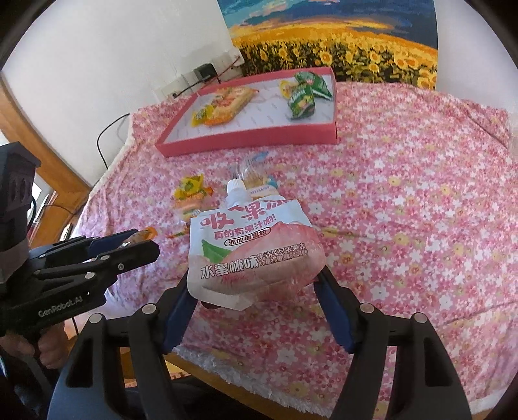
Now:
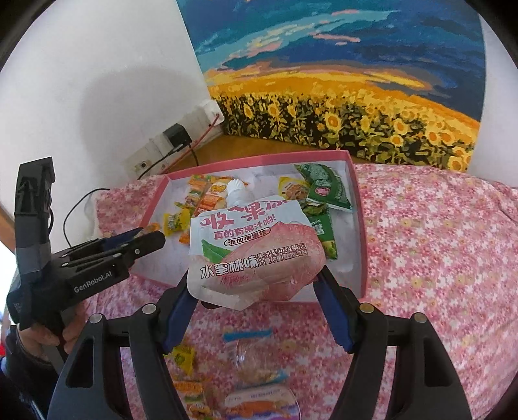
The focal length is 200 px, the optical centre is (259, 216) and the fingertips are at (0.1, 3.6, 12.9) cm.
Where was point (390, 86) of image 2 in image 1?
[363, 29]
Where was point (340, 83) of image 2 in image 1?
[328, 29]
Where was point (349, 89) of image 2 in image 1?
[335, 33]
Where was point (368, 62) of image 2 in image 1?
[346, 14]
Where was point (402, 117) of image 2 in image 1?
[375, 50]
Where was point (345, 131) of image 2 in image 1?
[335, 64]
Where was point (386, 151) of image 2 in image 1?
[367, 76]
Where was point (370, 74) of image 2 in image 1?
[348, 22]
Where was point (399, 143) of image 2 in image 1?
[376, 70]
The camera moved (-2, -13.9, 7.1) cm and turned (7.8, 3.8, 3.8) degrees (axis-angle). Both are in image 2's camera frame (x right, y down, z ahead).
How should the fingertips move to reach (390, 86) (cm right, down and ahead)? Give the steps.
Same point in image 1: (363, 29)
Lens distortion: too large to triangulate
Depth by eye ≈ 16.6 cm
Right of the camera ≈ 16.2 cm
Down from the camera ≈ -16.1 cm
From the fingertips = (right, down, depth) − fingertips = (16.2, -16.1, 16.6) − (0.1, 3.6, 12.9) = (16.1, -19.7, 3.7) cm
If I closed now, would that point be between the fingertips? no
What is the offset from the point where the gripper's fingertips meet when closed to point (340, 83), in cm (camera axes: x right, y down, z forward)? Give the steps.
Same point in image 1: (328, 29)
Lens distortion: too large to triangulate
Depth by eye ≈ 20.9 cm
Right of the camera ≈ 10.9 cm
Down from the camera ≈ -18.1 cm
From the fingertips = (right, down, depth) − fingertips = (10.9, -18.1, 20.9) − (0.1, 3.6, 12.9) = (10.8, -21.7, 8.0) cm
If I closed now, would that point be between the fingertips? no
